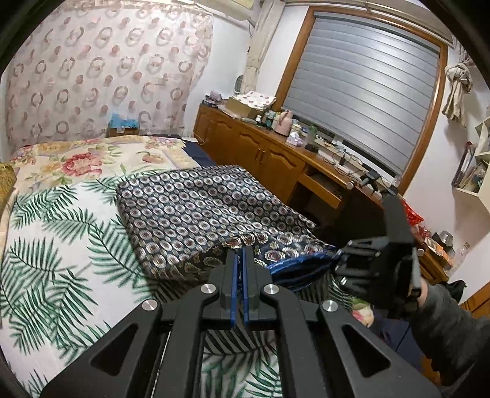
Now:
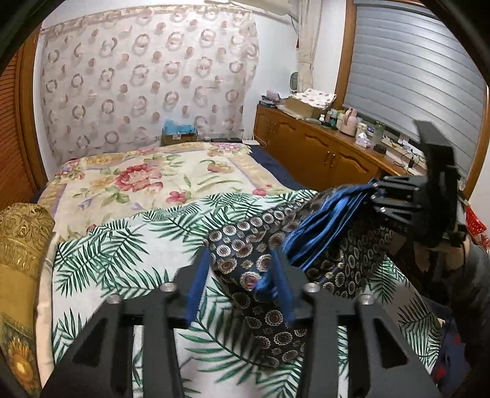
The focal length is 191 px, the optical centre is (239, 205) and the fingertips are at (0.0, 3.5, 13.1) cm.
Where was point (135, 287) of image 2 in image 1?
[65, 219]
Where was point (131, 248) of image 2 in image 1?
[67, 197]
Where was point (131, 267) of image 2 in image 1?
[65, 208]
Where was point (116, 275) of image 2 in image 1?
[54, 213]
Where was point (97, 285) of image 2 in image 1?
[40, 219]
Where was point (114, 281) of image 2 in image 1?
[52, 216]
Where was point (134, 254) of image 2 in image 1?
[68, 200]
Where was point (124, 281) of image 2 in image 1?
[59, 216]
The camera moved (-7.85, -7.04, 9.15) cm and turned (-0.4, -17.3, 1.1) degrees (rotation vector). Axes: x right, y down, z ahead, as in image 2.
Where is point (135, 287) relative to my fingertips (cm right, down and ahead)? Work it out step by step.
In image 1: (65, 219)
Lens distortion: too large to triangulate
Depth by eye ≈ 18.2 cm
Right of the camera ≈ -12.1 cm
Down from the camera ≈ 9.5 cm
Offset = (right, down, depth) - fingertips = (-12.1, 9.5, 18.2) - (0.0, 3.5, 13.1) = (-12.1, 6.0, 5.1) cm
Between the fingers? no
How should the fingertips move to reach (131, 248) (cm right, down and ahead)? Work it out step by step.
In image 1: (67, 197)
Lens distortion: too large to triangulate
Depth by eye ≈ 22.3 cm
Right of the camera ≈ -14.6 cm
Down from the camera ≈ 5.8 cm
Offset = (right, down, depth) - fingertips = (-14.6, 5.8, 22.3) - (0.0, 3.5, 13.1) = (-14.6, 2.3, 9.2) cm
Between the fingers? no
